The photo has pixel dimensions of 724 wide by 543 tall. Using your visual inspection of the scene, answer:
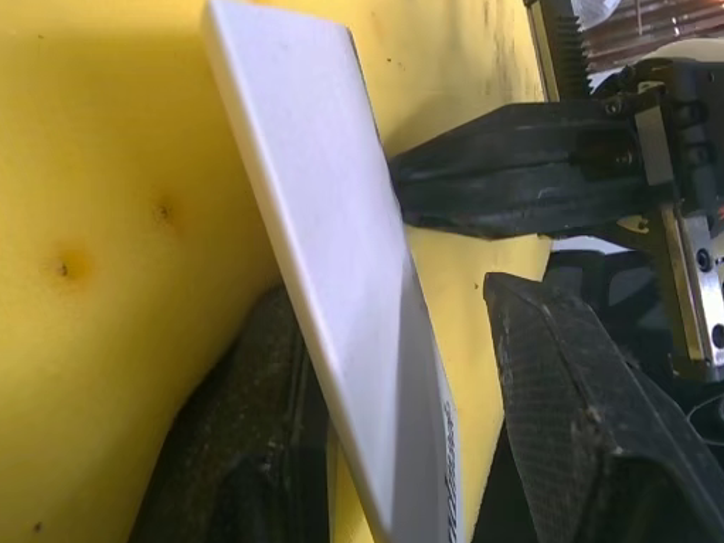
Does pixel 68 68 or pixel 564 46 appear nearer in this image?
pixel 68 68

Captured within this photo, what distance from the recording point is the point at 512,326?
0.087m

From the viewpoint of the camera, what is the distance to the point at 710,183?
0.129 metres

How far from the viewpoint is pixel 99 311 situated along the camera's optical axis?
61 millimetres

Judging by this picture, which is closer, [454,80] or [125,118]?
[125,118]

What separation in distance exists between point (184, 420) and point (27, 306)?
0.022m

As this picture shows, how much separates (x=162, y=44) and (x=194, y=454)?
0.166 feet

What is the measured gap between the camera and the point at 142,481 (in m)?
0.064

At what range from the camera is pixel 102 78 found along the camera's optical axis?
6.3cm

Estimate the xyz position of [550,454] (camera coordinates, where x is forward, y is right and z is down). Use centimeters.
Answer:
(7.1, 2.4, 2.3)

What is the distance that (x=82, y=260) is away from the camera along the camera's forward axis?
0.060 metres

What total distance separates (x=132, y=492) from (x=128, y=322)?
0.019 metres

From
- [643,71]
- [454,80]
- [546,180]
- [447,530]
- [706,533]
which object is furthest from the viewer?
[454,80]

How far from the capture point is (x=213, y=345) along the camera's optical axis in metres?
0.072

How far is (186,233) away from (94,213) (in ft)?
0.039

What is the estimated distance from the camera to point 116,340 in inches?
2.46

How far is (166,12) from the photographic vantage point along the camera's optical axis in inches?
2.82

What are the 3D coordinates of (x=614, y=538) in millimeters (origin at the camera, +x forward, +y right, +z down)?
(62, 28, 29)

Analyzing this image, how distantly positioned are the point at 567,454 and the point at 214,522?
40 mm

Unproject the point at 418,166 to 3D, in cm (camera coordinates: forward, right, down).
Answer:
(11.6, 1.2, -2.2)

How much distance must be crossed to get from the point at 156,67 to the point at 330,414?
4.8 cm

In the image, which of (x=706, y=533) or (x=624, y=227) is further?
(x=624, y=227)

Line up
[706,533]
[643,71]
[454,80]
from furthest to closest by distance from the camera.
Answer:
[454,80], [643,71], [706,533]
